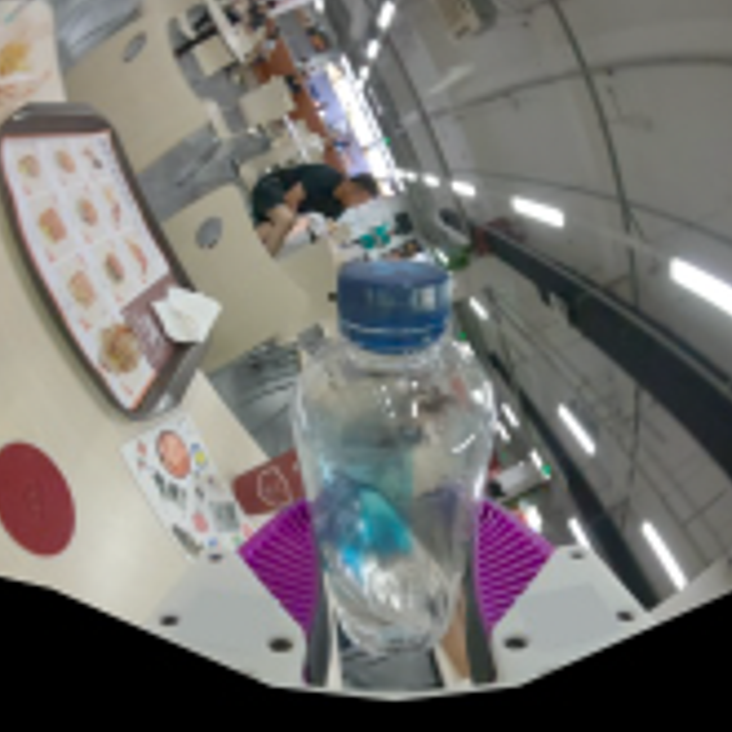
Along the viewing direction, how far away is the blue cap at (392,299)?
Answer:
~0.08 m
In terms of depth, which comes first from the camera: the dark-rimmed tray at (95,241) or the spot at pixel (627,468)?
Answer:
the dark-rimmed tray at (95,241)
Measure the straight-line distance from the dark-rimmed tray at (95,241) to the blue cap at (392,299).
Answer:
~0.46 m
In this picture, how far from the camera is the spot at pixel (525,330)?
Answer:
~6.90 m
